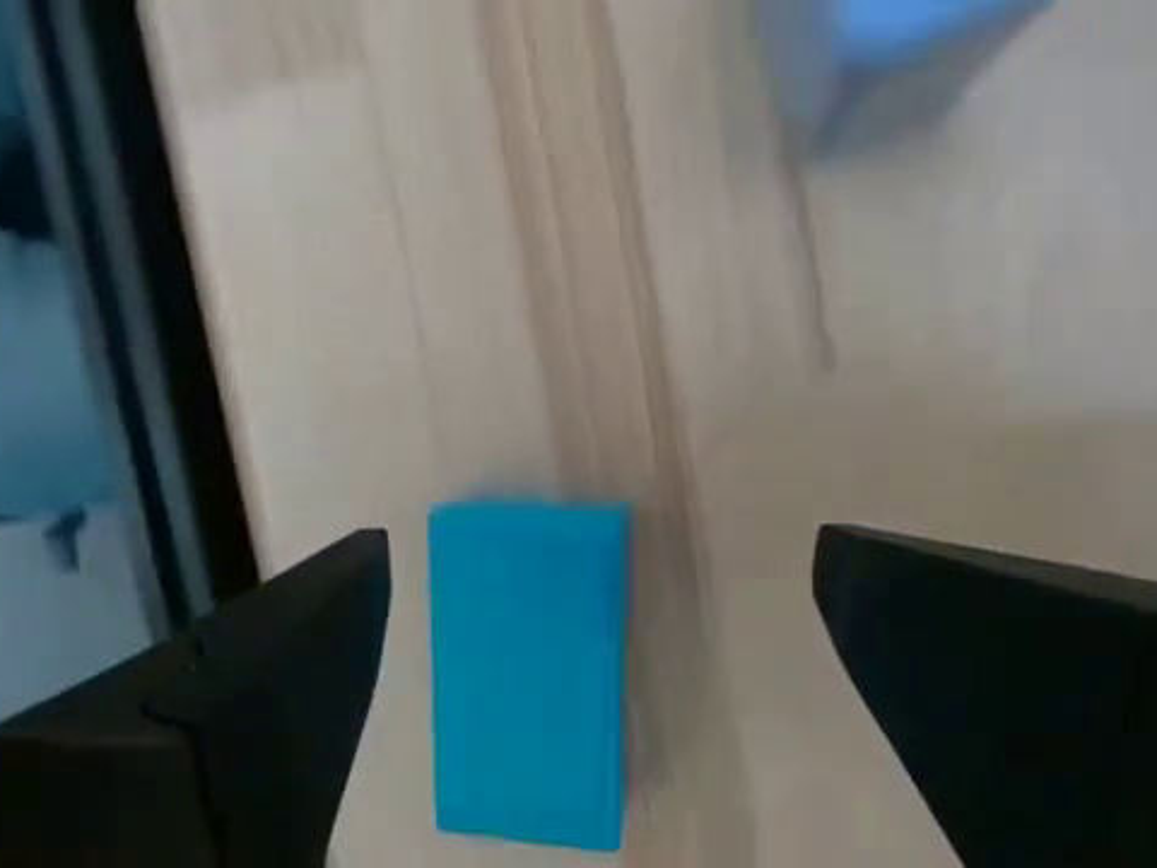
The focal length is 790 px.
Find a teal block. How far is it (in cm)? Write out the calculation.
Pixel: (529, 676)
Opposite edges: (432, 673), (625, 677)
Size in the image = √((625 - 432)² + (677 - 673)²) = 193 px
Actual size ≈ 3.5 cm
Depth = focal length · actual size / size in the image = 790 · 3.5 / 193 = 14.3 cm
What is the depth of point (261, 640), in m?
0.072
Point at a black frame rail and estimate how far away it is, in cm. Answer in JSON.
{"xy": [157, 314], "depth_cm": 16.4}
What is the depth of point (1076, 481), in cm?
12.8
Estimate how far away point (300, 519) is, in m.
0.166
